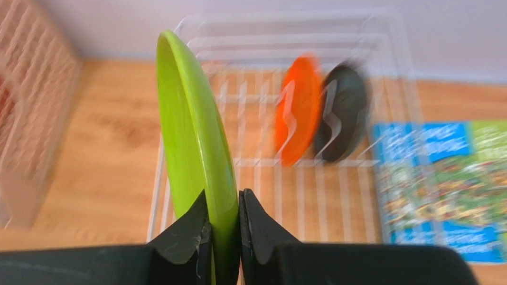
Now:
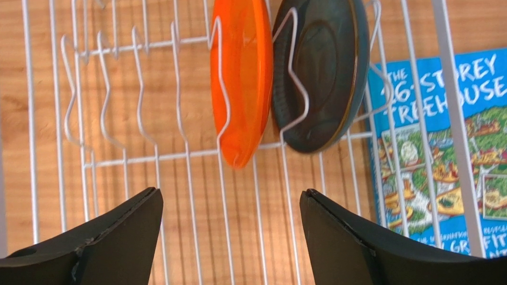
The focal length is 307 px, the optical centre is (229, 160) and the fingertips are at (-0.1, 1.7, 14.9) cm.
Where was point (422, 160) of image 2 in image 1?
[410, 182]
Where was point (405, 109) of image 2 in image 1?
[398, 150]
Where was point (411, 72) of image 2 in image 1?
[402, 130]
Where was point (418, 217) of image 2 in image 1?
[409, 218]
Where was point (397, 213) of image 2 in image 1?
[394, 213]
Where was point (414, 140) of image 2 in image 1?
[404, 169]
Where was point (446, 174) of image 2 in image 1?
[428, 192]
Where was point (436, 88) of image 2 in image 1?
[418, 140]
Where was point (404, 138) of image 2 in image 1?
[398, 168]
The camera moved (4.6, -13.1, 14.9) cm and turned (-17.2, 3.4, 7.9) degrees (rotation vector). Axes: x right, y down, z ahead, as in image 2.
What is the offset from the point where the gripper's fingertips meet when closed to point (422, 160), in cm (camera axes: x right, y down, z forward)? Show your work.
In image 1: (410, 182)
Lens distortion: small
With the camera's turn undone = (410, 182) rotated by (17.2, -3.4, -7.9) degrees = (387, 65)
Parallax in y = 65 − 160 = -95 px
Pixels from centre = 65 − 160 = -95 px
Depth = (focal length × move down − pixels from centre × move ahead) / parallax = (307 × (-13.1) − (-95) × 14.9) / (-95) = (-4021.7 − (-1415.5)) / (-95) = -2606.2 / (-95) = 27.4 cm
Right of the camera ≈ 17.4 cm
Down from the camera ≈ 0.1 cm
Offset = (right, down, depth) − fingertips = (17.4, 0.1, 27.4) − (-0.1, 1.7, 14.9) = (17.5, -1.6, 12.5) cm
If I closed now, would that point be between the fingertips? no
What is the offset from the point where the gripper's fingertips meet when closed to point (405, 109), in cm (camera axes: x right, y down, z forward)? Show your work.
In image 1: (398, 150)
Lens distortion: small
With the camera's turn undone = (398, 150) rotated by (17.2, -3.4, -7.9) degrees = (376, 32)
Parallax in y = 32 − 109 = -77 px
Pixels from centre = 32 − 160 = -128 px
Depth = (focal length × move down − pixels from centre × move ahead) / parallax = (307 × (-13.1) − (-128) × 14.9) / (-77) = (-4021.7 − (-1907.2)) / (-77) = -2114.5 / (-77) = 27.5 cm
Right of the camera = (x − centre x) × depth / focal length = (405 − 229) × 27.5 / 307 = 15.8 cm
Down from the camera = (y − centre y) × depth / focal length = (109 − 160) × 27.5 / 307 = -4.6 cm
Offset = (right, down, depth) − fingertips = (15.8, -4.6, 27.5) − (-0.1, 1.7, 14.9) = (15.9, -6.3, 12.6) cm
If I closed now, would that point be between the fingertips? no
